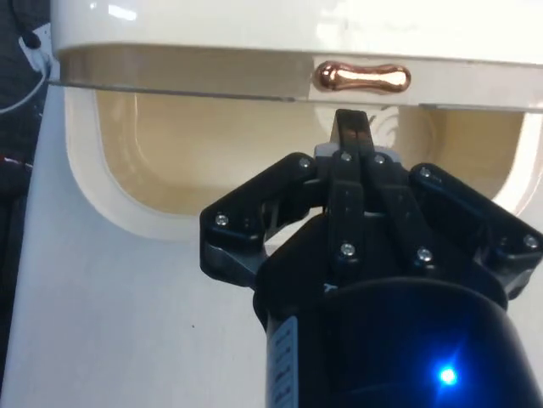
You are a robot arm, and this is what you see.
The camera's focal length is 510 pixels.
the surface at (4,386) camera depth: 55.0 cm
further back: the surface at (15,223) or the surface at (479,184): the surface at (15,223)
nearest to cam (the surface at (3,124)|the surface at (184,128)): the surface at (184,128)
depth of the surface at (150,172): 50.5 cm
